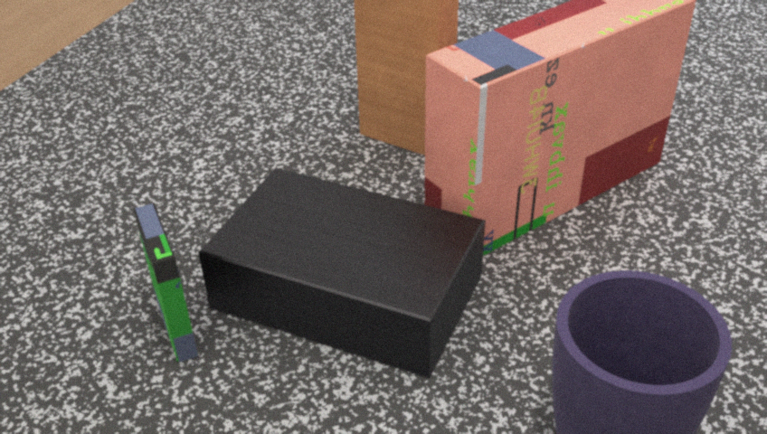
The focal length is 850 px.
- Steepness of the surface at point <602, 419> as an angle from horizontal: 86°
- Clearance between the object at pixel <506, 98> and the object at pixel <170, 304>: 112 mm
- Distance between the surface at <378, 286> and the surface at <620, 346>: 86 mm
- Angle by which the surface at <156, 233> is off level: 0°
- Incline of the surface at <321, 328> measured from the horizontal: 90°
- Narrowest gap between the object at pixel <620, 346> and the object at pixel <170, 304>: 129 mm
